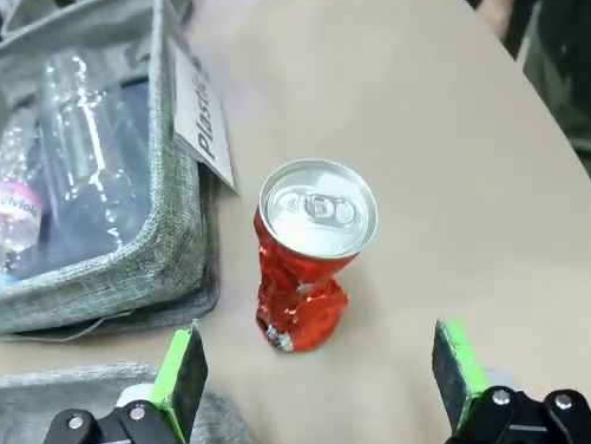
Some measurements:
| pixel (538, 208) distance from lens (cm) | 30 |
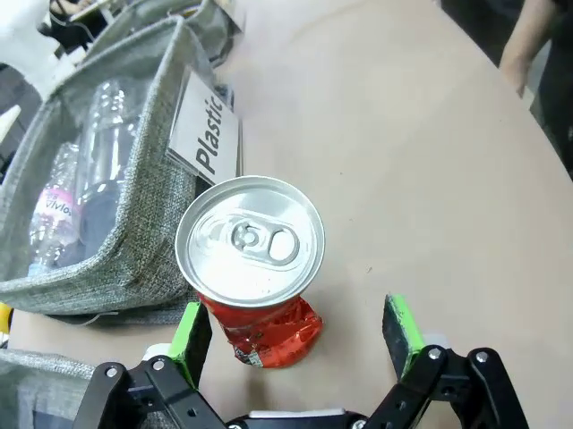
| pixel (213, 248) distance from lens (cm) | 11 |
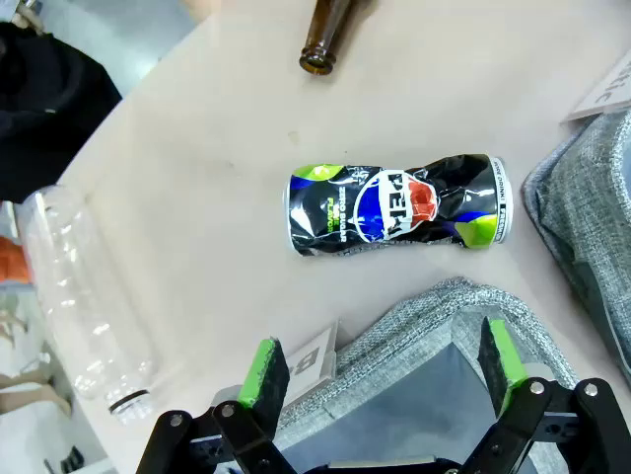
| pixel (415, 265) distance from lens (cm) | 24 |
